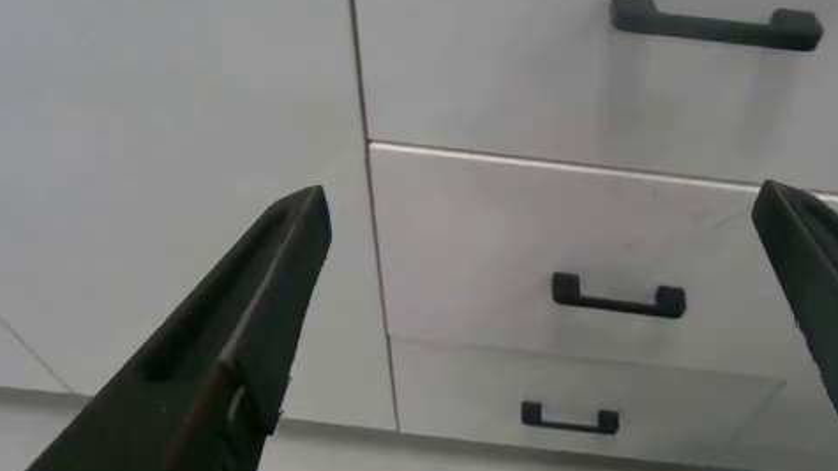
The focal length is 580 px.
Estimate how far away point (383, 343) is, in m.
0.55
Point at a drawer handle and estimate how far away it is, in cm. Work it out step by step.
Location: (793, 30)
Endpoints: (611, 10), (820, 33)
Size in the image = √((820 − 611)² + (33 − 10)²) = 210 px
Physical size ≈ 10.5 cm
Depth = focal length × physical size ÷ size in the image = 580 × 10.5 ÷ 210 = 29.0 cm
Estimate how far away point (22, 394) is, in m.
0.77
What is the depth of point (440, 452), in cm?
76.5
